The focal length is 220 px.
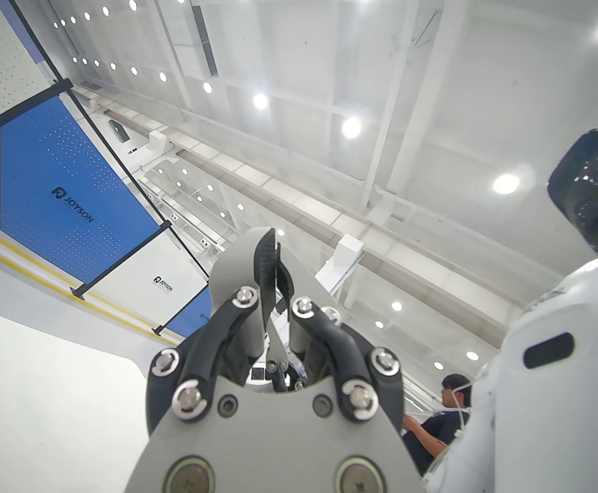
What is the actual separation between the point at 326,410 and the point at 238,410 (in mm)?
27

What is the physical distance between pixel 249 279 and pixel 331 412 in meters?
0.065

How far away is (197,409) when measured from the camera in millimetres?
64

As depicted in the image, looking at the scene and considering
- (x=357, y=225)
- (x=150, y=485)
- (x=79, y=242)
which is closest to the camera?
(x=150, y=485)

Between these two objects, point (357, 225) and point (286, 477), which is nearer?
point (286, 477)

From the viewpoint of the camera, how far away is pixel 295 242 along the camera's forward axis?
616.8 centimetres

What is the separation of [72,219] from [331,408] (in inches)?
92.36

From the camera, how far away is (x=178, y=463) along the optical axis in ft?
0.182

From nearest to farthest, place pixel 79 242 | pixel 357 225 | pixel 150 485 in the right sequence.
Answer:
pixel 150 485 < pixel 79 242 < pixel 357 225

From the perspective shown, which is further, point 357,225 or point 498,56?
point 357,225

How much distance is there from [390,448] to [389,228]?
15.820 feet

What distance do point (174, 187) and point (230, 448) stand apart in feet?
30.449

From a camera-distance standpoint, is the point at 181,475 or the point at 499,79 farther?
the point at 499,79

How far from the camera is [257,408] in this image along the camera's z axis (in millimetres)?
66

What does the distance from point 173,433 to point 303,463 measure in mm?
38

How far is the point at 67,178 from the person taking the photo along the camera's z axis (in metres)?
1.523

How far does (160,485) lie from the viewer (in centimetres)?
5.2

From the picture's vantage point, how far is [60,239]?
1.671 m

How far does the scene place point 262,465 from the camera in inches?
2.17

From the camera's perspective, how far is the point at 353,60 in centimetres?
301.0

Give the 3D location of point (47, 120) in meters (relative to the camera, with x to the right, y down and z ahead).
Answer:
(-1.506, -0.822, 1.281)

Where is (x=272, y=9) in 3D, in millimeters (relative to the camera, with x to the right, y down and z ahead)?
(-148, -3651, 3150)

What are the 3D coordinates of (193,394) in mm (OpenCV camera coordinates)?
(-27, 45, 67)
